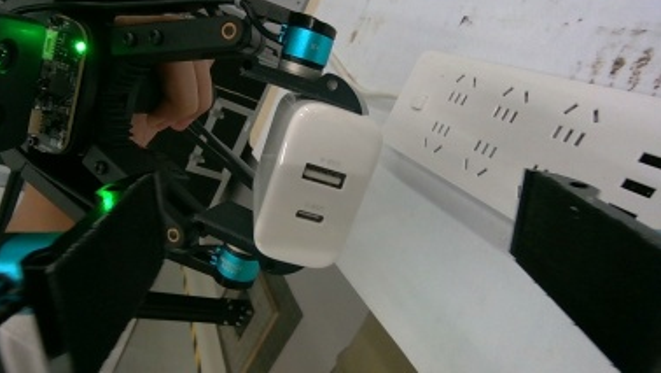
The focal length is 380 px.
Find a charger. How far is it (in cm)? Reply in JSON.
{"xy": [320, 186], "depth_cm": 10.9}
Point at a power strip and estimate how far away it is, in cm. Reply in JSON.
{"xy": [541, 128], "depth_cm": 22.4}
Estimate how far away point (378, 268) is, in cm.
33.5
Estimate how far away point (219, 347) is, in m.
2.154
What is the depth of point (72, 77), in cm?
13.0
